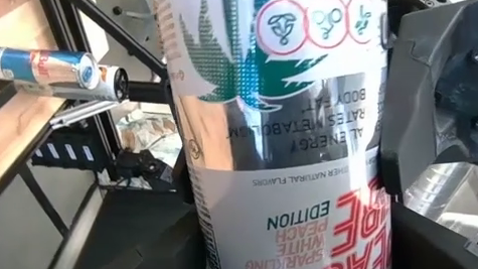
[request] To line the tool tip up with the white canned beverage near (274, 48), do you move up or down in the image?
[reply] Head up to aim at the white canned beverage near (274, 48).
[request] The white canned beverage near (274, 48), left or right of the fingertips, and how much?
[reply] Best guess: 0.7 cm to the left.
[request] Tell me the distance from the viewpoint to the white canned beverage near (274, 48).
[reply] Looks like 6.3 cm.
